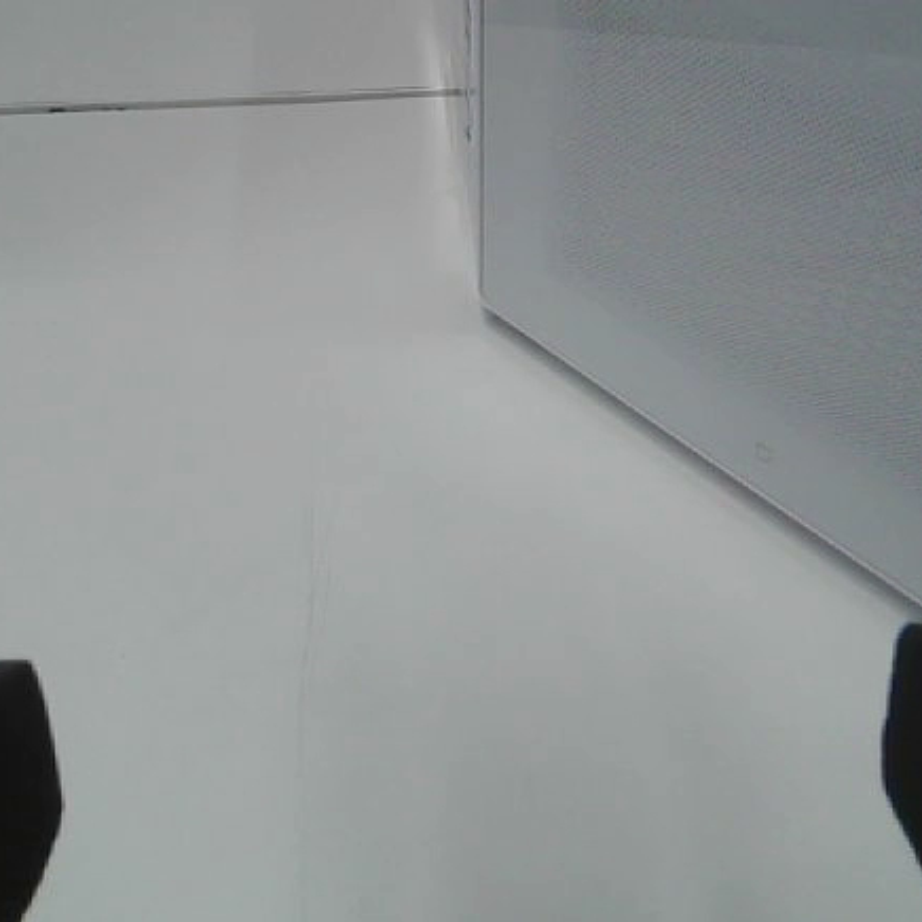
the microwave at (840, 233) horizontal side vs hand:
right
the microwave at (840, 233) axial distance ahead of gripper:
25.3 cm
